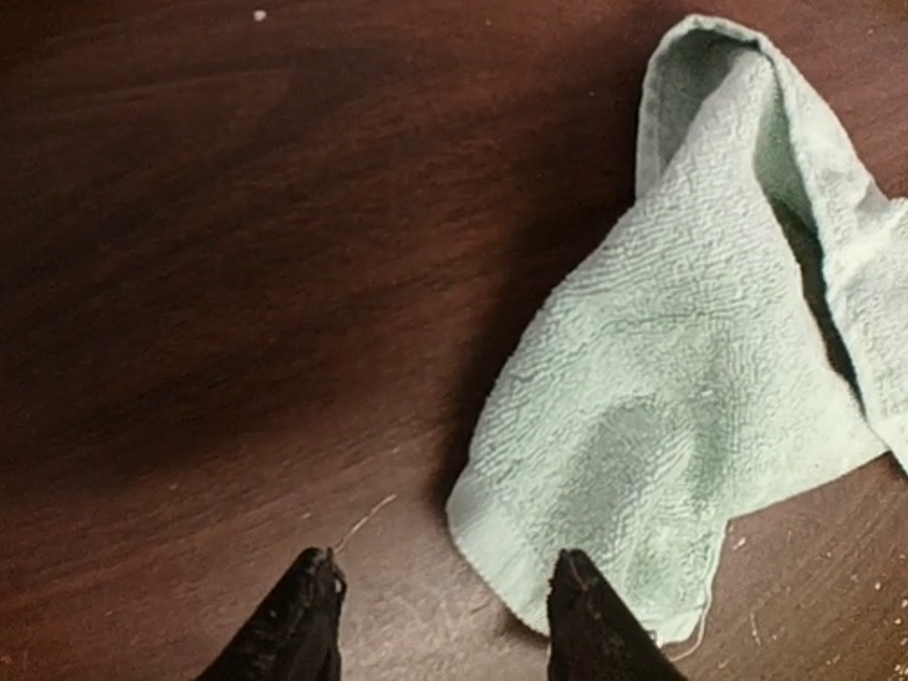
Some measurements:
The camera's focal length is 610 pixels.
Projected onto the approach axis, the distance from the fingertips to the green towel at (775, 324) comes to fifty-three millimetres.
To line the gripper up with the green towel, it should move eighty-two millimetres right and nineteen millimetres up.
